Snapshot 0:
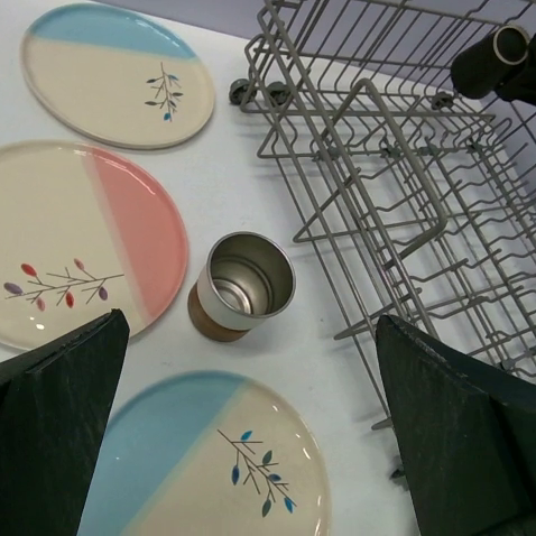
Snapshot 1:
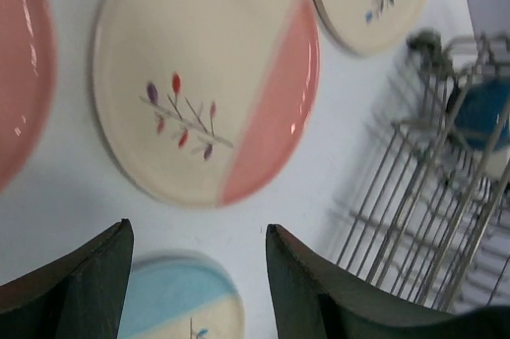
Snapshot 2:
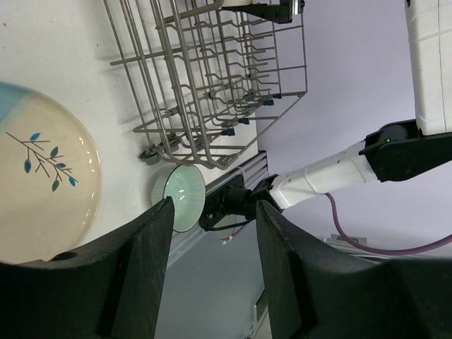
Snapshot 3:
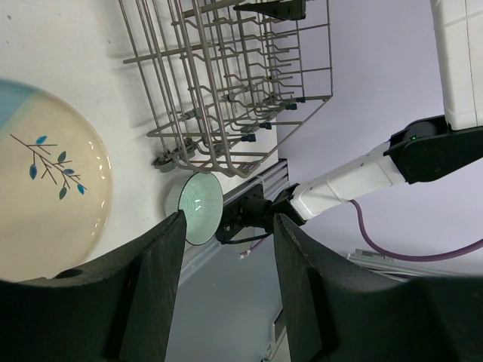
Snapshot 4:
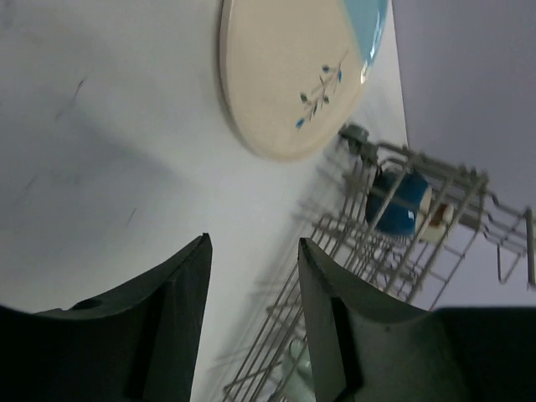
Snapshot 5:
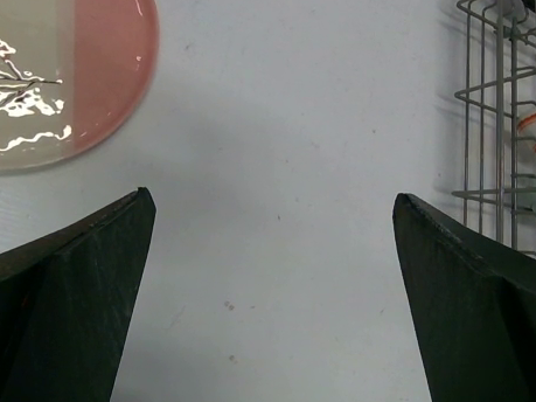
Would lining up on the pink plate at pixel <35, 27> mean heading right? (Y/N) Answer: N.
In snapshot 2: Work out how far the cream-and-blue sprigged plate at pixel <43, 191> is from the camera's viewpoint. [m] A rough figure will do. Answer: 0.30 m.
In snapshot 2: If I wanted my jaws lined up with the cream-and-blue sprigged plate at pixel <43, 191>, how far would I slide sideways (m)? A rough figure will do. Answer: Left by 0.20 m.
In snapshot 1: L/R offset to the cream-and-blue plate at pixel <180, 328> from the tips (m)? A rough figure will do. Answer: Left by 0.02 m.
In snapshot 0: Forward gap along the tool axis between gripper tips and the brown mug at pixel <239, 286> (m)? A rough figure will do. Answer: 0.18 m.
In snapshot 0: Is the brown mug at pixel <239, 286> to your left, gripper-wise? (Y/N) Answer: Y.
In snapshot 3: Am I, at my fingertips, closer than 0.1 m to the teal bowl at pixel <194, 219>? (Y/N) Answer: N.
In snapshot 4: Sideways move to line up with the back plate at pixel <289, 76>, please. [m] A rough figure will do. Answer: Right by 0.02 m.
